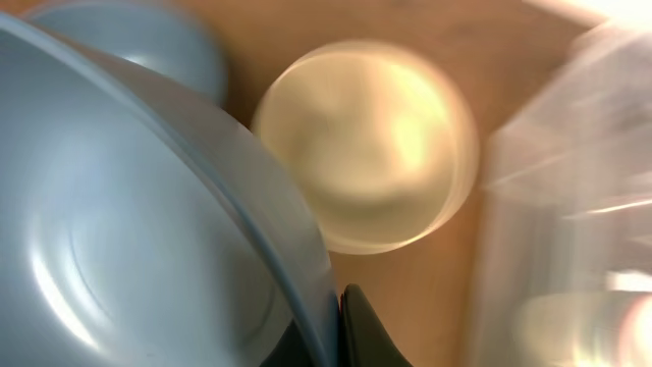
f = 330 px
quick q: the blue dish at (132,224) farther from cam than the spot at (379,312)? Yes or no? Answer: no
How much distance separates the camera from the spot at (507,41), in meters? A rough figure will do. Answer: Somewhere near 0.38 m.
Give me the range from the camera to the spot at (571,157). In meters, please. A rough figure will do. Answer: Approximately 0.35 m.
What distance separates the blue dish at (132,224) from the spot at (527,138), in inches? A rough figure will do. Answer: Roughly 14 in.
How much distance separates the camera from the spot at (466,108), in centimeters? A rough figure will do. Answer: Roughly 35 cm.
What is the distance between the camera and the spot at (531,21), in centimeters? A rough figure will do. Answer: Depth: 40 cm.
